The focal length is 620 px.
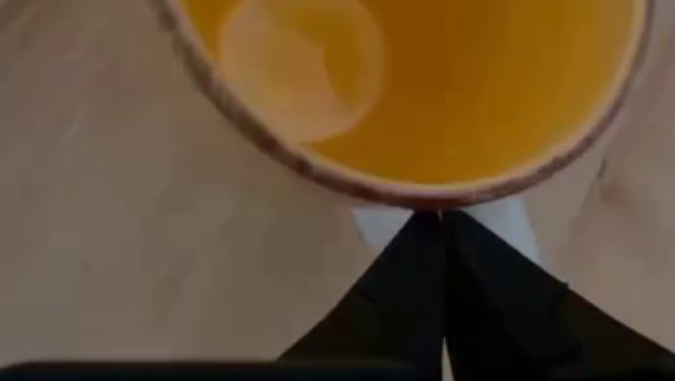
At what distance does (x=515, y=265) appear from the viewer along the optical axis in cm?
8.1

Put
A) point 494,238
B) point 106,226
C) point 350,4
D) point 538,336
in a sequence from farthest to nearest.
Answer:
point 106,226 → point 350,4 → point 494,238 → point 538,336

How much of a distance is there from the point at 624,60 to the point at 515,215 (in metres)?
0.114

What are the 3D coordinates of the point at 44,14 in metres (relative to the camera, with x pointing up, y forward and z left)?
(0.048, 0.172, 0.080)

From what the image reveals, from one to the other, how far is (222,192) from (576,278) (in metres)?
0.126

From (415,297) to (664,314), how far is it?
0.640 feet

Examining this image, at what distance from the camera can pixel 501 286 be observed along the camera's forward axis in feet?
0.246

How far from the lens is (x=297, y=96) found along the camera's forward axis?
160 mm

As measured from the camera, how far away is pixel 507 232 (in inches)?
8.25

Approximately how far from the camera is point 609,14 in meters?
0.106

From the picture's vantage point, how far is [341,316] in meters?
0.069

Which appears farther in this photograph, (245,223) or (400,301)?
(245,223)

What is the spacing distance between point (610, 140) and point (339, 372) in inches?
8.45

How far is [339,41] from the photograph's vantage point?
0.158 m

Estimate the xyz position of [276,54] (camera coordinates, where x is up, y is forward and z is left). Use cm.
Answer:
(3.5, 15.8, 1.6)

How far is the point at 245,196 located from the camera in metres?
0.185

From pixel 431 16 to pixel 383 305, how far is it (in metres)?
0.090

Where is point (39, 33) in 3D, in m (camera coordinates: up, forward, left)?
(0.043, 0.171, 0.081)

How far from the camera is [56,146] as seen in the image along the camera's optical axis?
0.564 ft

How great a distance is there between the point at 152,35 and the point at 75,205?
5.2 centimetres

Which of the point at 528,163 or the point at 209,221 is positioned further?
the point at 209,221

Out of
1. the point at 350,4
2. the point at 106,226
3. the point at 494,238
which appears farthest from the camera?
the point at 106,226

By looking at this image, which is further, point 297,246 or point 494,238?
point 297,246
